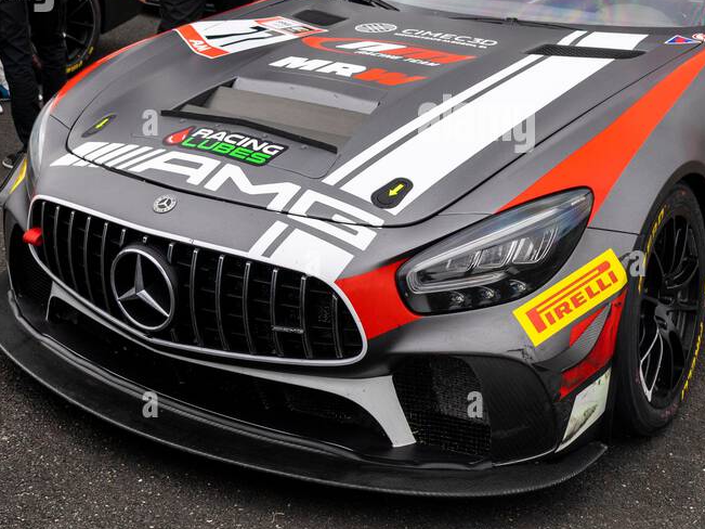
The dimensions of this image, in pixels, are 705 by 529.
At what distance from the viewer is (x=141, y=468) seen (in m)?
3.48

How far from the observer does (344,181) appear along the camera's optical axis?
327 cm

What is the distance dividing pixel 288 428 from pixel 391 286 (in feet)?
1.56

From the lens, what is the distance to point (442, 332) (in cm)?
303

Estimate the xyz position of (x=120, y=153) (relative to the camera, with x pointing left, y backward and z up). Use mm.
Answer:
(631, -3577, 306)

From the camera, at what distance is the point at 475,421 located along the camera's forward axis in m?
3.12

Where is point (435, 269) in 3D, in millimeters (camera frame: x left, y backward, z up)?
(-199, -3056, -12)

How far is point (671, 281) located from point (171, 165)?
56.0 inches

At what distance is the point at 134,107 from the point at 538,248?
138 centimetres

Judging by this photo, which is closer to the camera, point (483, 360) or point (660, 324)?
point (483, 360)

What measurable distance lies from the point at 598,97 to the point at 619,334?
0.75 meters

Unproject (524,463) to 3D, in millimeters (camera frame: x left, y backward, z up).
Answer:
(-423, -3160, -487)

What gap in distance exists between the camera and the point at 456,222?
10.2 feet

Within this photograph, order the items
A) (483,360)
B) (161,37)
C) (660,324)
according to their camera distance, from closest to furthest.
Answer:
1. (483,360)
2. (660,324)
3. (161,37)

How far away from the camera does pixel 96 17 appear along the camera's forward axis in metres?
7.84

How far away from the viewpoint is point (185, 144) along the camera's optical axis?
353cm

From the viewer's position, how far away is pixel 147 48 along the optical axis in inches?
172

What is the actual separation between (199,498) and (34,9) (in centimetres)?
338

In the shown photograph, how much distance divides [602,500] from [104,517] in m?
1.26

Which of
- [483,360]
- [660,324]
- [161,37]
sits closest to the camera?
[483,360]

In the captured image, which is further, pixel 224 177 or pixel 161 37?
pixel 161 37

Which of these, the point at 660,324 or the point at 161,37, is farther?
the point at 161,37

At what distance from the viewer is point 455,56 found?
13.1ft
